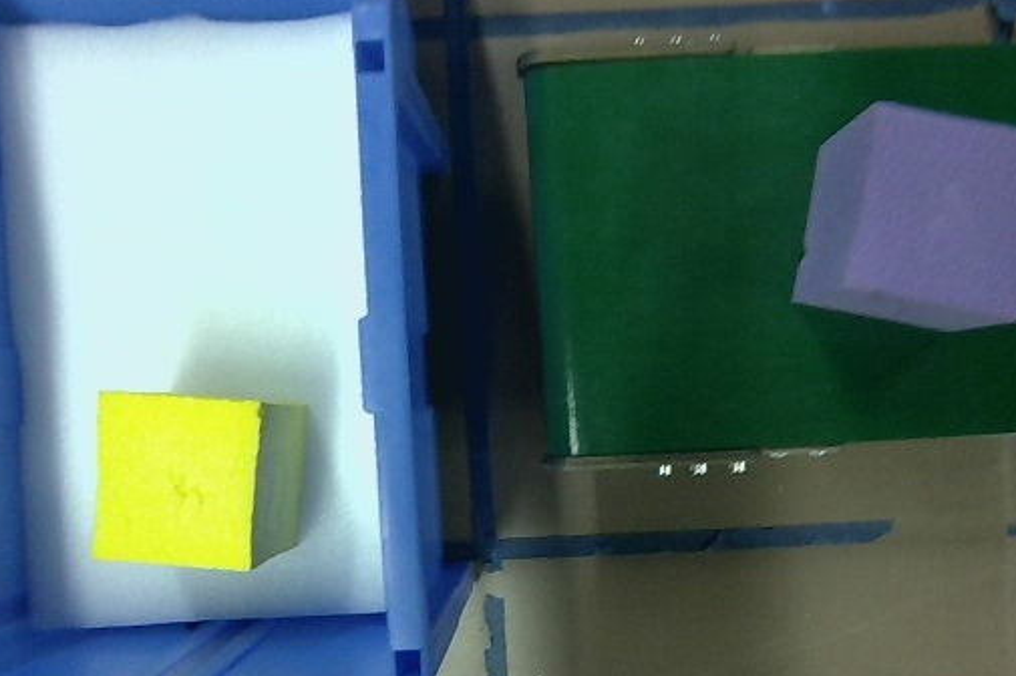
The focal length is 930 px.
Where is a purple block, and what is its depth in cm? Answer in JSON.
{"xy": [924, 214], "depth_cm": 30.6}
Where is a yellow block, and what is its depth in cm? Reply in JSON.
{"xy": [200, 471], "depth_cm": 34.2}
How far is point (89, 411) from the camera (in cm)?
39.6
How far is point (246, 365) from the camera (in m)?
0.393
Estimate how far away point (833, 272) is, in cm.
31.7
